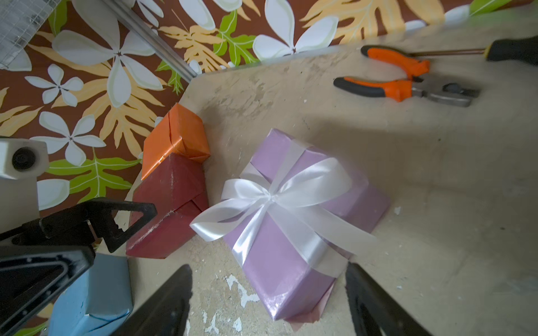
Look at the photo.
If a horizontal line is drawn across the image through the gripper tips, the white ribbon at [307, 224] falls above it.
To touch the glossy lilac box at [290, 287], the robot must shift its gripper 1.7 centimetres right, 6.1 centimetres down and 3.3 centimetres forward.
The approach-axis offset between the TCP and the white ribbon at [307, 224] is 5.6 centimetres.
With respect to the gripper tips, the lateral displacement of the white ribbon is 3.1 centimetres right.
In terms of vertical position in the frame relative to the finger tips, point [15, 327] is further down.
